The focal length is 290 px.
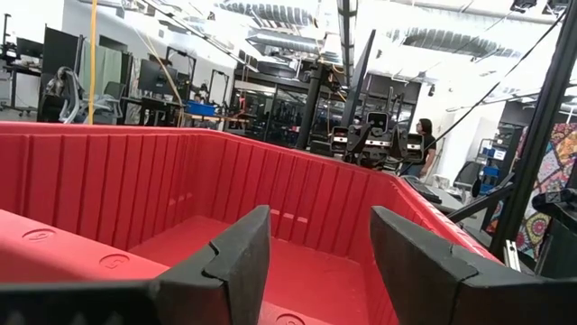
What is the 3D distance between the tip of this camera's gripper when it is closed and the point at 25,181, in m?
0.330

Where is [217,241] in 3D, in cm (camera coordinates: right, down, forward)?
(-1.9, 2.0, 7.6)

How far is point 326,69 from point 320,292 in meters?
1.089

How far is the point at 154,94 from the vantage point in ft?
13.648

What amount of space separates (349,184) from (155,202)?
0.383 m

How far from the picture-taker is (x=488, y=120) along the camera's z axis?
201.62 inches

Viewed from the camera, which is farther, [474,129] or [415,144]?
[474,129]

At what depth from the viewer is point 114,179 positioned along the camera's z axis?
1.340 feet

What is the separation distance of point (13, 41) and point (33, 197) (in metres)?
6.205

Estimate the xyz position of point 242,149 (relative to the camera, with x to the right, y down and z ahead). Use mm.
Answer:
(-109, -36, 668)

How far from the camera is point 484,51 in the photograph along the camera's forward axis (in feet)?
12.648

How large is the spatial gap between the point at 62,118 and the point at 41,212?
14.124 feet

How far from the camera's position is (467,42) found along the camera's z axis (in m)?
3.814

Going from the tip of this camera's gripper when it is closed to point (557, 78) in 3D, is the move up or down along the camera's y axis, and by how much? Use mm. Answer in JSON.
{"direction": "up", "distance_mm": 209}

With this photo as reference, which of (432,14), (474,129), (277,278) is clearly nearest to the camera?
(277,278)

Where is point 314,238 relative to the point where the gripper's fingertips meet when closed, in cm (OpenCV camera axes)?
(4.2, 14.6, 54.5)

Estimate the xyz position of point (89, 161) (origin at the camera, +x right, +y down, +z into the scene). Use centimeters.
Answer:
(-25.2, -0.5, 36.3)

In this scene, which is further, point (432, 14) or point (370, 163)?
point (432, 14)

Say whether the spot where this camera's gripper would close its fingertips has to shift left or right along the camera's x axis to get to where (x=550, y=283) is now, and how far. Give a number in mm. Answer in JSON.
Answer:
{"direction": "right", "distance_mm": 25}

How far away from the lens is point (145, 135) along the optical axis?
1.490 ft

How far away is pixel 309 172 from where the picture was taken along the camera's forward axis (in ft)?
2.119

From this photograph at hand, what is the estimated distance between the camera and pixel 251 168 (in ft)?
2.189

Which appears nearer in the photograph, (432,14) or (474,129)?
(432,14)

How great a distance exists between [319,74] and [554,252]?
3.108m

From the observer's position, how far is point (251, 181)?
66.9 cm

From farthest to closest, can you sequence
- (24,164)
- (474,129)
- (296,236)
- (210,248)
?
(474,129) > (296,236) > (24,164) > (210,248)

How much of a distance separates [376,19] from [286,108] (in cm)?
262.3
